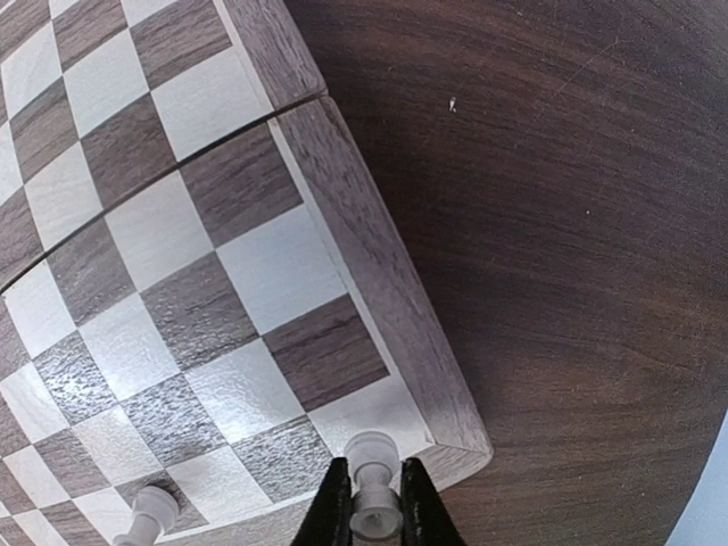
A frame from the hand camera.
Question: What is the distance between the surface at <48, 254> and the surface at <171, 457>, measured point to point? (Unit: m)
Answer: 0.085

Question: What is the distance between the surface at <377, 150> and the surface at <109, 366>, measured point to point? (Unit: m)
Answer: 0.124

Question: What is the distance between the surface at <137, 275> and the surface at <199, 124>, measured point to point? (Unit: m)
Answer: 0.052

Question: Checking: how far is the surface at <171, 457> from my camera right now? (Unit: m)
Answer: 0.116

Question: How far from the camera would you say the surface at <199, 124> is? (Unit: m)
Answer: 0.106

